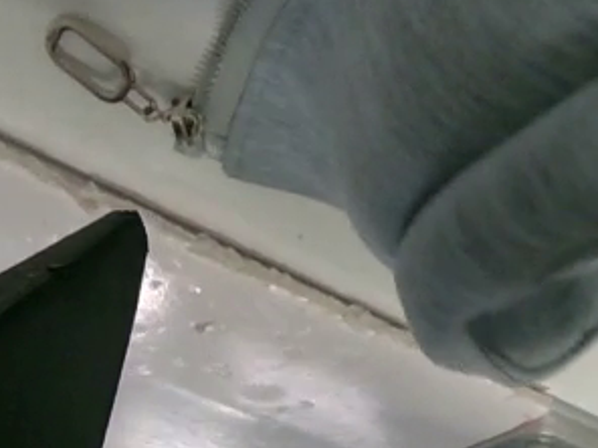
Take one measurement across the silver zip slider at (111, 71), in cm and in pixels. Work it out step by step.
Physical span ≈ 4.7 cm
Edges: (53, 25), (203, 144)
Apparent span = √((203 - 53)² + (144 - 25)²) = 191 px
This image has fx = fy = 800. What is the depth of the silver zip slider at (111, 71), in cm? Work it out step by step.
Depth = focal length · physical span / apparent span = 800 · 4.7 / 191 = 19.7 cm
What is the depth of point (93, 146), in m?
0.216
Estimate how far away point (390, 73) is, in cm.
12.5
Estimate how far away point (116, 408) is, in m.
0.333
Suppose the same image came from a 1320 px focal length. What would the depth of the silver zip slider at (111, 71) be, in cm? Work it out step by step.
Depth = focal length · physical span / apparent span = 1320 · 4.7 / 191 = 32.5 cm
